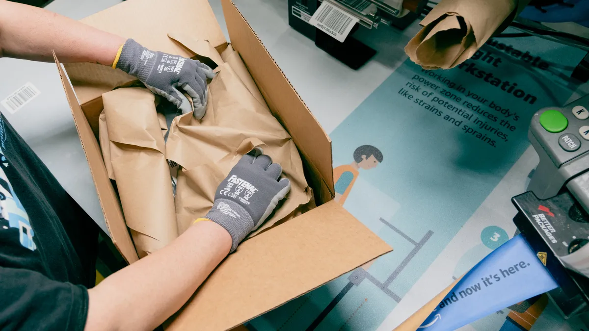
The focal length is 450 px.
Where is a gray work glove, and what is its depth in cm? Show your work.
Position in the image: (248, 196)
Edges: (227, 230), (271, 160)
Size in pixels = sqrt((271 - 227)^2 + (230 - 160)^2) = 83 px
Physical size: about 16.5 cm
Depth = focal length * physical size / size in pixels = 450 * 16.5 / 83 = 89.5 cm
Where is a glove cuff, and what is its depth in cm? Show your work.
Position in the image: (231, 220)
Edges: (215, 200), (245, 237)
Size in pixels = sqrt((245 - 215)^2 + (237 - 200)^2) = 48 px
Physical size: about 9.0 cm
Depth = focal length * physical size / size in pixels = 450 * 9.0 / 48 = 84.4 cm
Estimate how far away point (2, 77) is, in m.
1.213
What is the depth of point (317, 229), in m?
0.784
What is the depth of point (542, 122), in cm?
80.7
